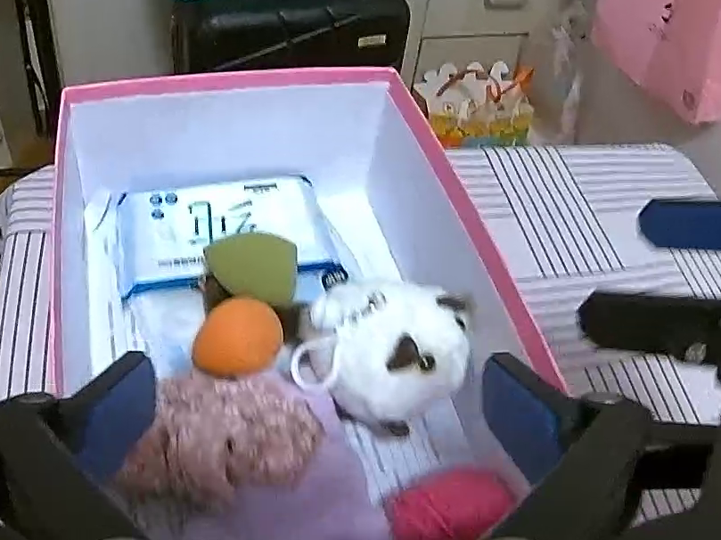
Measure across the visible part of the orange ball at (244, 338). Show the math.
True size ≈ 4.3 cm
Endpoints: (194, 338), (282, 338)
Apparent size = 282 - 194 = 88 px
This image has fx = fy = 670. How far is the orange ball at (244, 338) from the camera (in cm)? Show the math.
Distance from the camera = focal length · true size / apparent size = 670 · 4.3 / 88 = 32.7 cm
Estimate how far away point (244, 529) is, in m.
0.26
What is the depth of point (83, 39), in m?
1.06
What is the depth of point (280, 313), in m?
0.34
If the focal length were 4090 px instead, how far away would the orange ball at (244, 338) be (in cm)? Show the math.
Distance from the camera = focal length · true size / apparent size = 4090 · 4.3 / 88 = 199.9 cm
